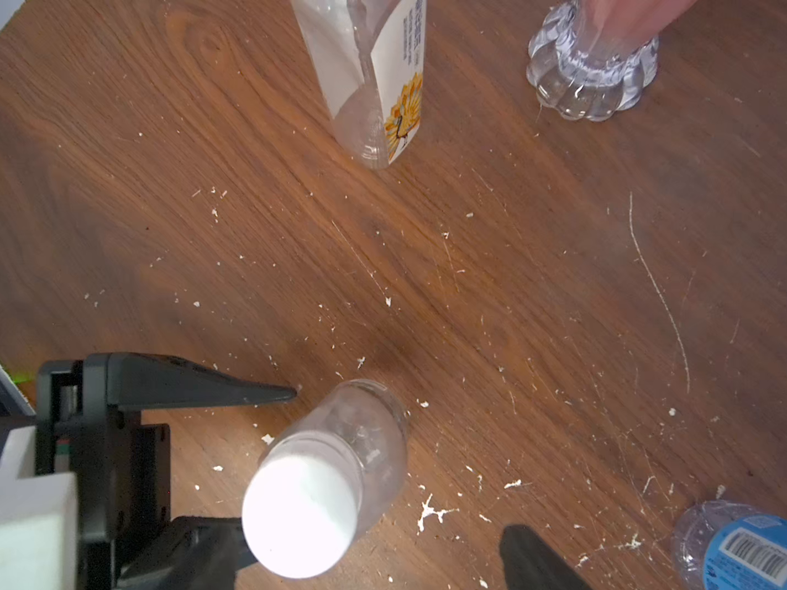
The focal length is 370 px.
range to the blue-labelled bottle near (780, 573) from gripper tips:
9.6 in
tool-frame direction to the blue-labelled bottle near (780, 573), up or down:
down
